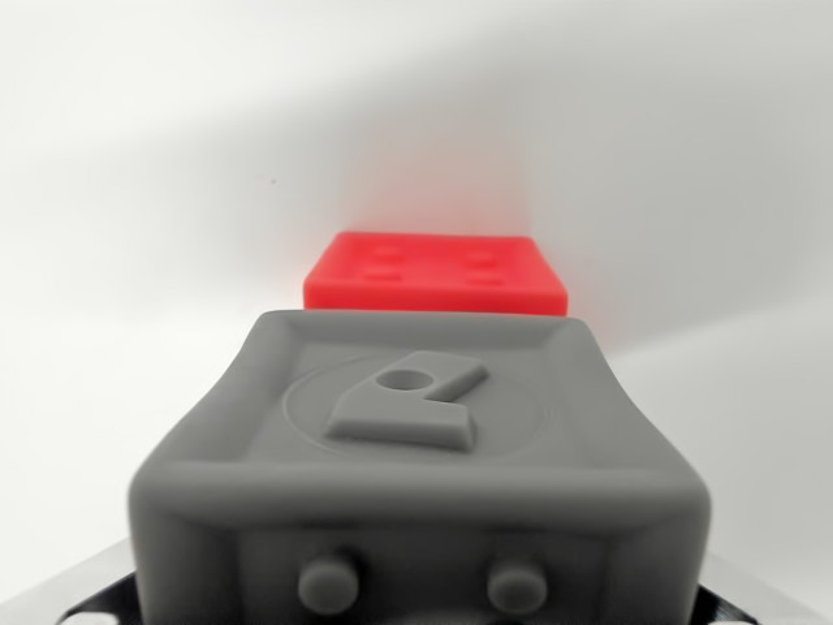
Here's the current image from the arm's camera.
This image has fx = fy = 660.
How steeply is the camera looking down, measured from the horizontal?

73 degrees

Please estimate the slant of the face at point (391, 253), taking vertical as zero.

3 degrees

